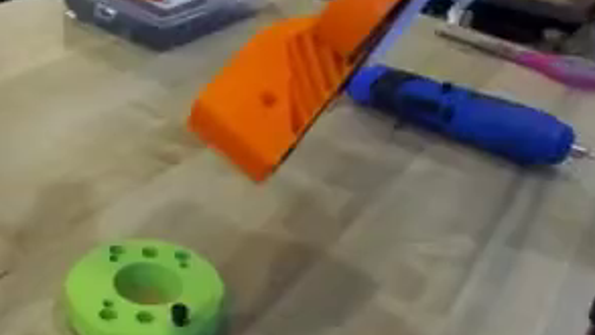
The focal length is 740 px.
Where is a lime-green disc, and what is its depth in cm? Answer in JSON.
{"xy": [145, 287], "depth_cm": 42.8}
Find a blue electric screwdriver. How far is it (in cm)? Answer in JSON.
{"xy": [492, 124], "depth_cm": 63.1}
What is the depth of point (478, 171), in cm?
62.8
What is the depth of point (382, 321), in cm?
44.7
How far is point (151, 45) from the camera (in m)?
0.73
